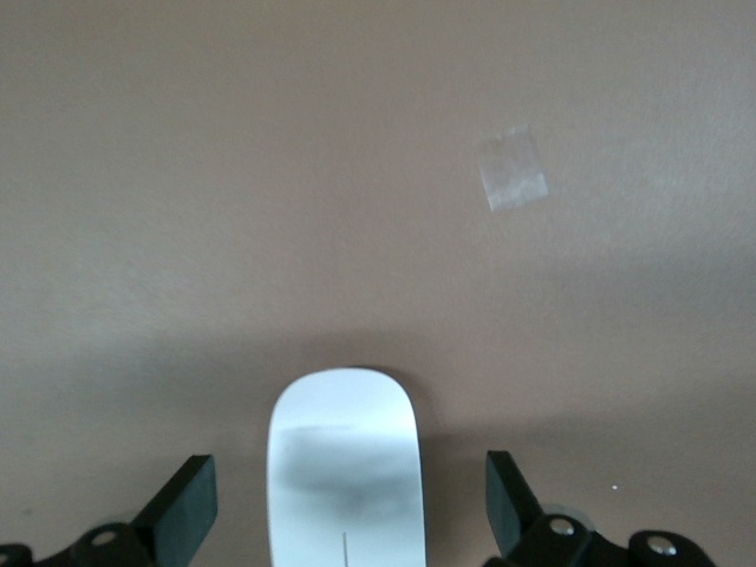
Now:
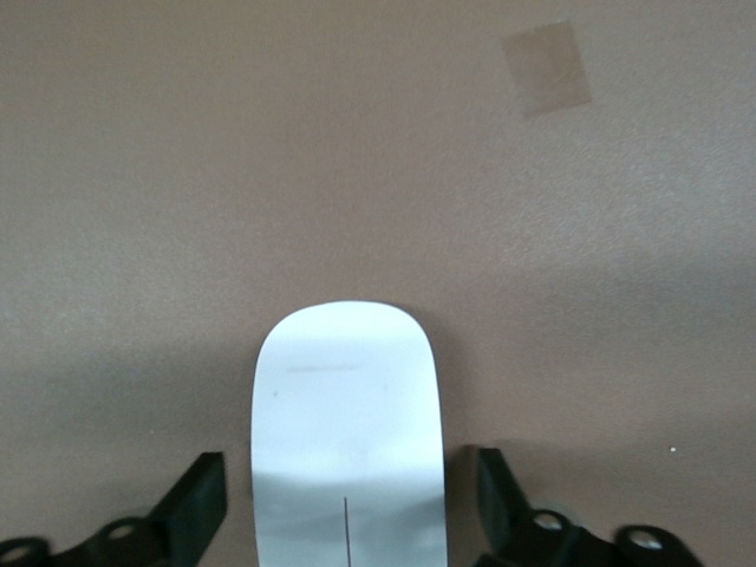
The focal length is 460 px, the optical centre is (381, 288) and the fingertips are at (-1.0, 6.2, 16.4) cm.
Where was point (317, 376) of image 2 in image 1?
[320, 433]
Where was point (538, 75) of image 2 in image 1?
[504, 173]
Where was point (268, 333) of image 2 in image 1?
[280, 394]
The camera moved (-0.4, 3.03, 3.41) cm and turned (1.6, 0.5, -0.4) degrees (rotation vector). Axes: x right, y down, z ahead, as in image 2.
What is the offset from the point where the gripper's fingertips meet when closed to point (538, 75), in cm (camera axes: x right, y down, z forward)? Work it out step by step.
Same point in image 1: (504, 173)
Lens distortion: small
Without the rotation = (504, 173) rotated by (-1.6, -0.5, 0.4) degrees = (500, 188)
Disparity in y = 188 − 75 = 113 px
Pixels from centre = 188 − 288 = -100 px
Depth = (focal length × move down − pixels from centre × move ahead) ÷ disparity = (460 × 3.03 − (-100) × 3.41) ÷ 113 = (1393.8 − (-341)) ÷ 113 = 1734.8 ÷ 113 = 15.4 cm
Right of the camera = (x − centre x) × depth ÷ focal length = (538 − 381) × 15.4 ÷ 460 = 5.3 cm
Down from the camera = (y − centre y) × depth ÷ focal length = (75 − 288) × 15.4 ÷ 460 = -7.1 cm
Offset = (right, down, depth) − fingertips = (5.3, -7.1, 15.4) − (-1.0, 6.2, 16.4) = (6.3, -13.3, -1.0) cm
Would the fingertips close on that exact spot? no
